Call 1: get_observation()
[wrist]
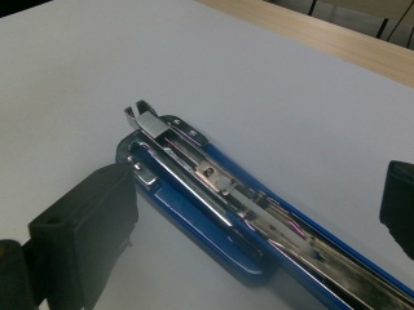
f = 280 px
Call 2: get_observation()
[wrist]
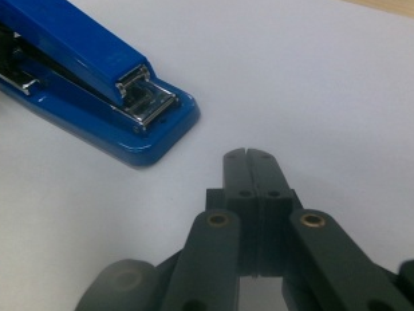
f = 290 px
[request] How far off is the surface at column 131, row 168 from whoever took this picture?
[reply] Approximately 14.3 cm.
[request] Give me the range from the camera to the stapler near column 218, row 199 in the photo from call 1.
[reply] Approximately 14.9 cm.
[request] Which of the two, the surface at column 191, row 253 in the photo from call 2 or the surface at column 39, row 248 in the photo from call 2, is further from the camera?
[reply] The surface at column 39, row 248 in the photo from call 2.
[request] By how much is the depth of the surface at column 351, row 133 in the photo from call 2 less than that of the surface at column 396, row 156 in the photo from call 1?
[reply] 3.9 cm.
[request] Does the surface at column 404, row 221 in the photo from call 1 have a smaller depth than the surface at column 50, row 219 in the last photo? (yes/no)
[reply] Yes.
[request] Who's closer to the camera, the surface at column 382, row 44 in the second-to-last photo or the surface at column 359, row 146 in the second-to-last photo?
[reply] The surface at column 359, row 146 in the second-to-last photo.
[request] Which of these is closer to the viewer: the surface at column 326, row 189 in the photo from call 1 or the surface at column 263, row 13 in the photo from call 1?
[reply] The surface at column 326, row 189 in the photo from call 1.
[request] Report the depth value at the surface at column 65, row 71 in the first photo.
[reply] Approximately 29.7 cm.
